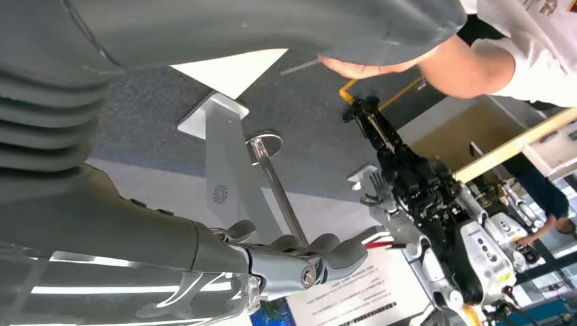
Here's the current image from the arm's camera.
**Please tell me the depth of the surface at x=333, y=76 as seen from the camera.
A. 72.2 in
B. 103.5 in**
A. 72.2 in

